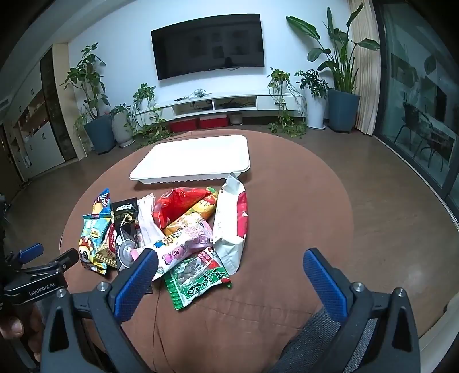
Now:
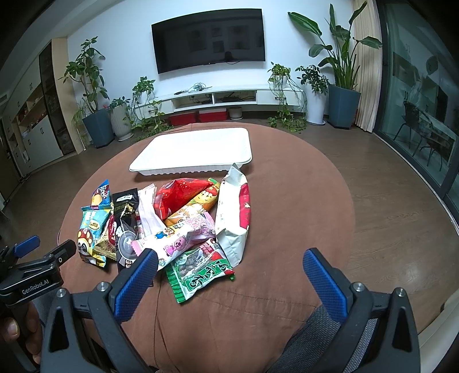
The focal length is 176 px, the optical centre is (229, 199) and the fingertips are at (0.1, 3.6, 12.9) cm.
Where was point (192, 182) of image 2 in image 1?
[191, 191]
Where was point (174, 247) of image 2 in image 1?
[172, 255]
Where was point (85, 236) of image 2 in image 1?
[86, 244]
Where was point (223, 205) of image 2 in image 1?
[221, 213]
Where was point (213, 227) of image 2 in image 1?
[210, 236]
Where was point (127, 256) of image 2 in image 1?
[126, 263]
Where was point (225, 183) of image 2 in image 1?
[223, 192]
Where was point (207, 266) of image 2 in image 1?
[205, 274]
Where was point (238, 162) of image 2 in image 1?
[236, 171]
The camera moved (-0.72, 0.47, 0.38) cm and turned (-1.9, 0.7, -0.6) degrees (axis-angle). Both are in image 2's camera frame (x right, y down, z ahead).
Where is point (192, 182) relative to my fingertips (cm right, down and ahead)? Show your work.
Same point in image 1: (191, 191)
Lens distortion: small
With the camera's turn undone = (191, 191) rotated by (1.9, -0.7, 0.6) degrees = (189, 185)
Disparity in x = 189 - 192 = -3 px, too small to triangulate
Estimated depth ≈ 29.0 cm
Right of the camera = (x - centre x) * depth / focal length = (192 - 229) * 29.0 / 176 = -6.1 cm
Down from the camera = (y - centre y) * depth / focal length = (182 - 199) * 29.0 / 176 = -2.8 cm
From the fingertips = (right, down, depth) - fingertips = (-6.1, -2.8, 29.0) - (0.1, 3.6, 12.9) = (-6.2, -6.4, 16.1) cm
Between the fingers? no
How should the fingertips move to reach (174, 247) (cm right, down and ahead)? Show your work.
Same point in image 1: (172, 255)
Lens distortion: small
With the camera's turn undone = (172, 255) rotated by (1.9, -0.7, 0.6) degrees = (170, 248)
Disparity in x = 170 - 174 = -4 px, too small to triangulate
Estimated depth ≈ 20.1 cm
Right of the camera ≈ -6.8 cm
Down from the camera ≈ 5.9 cm
From the fingertips = (right, down, depth) - fingertips = (-6.8, 5.9, 20.1) - (0.1, 3.6, 12.9) = (-6.9, 2.3, 7.2) cm
Between the fingers? no
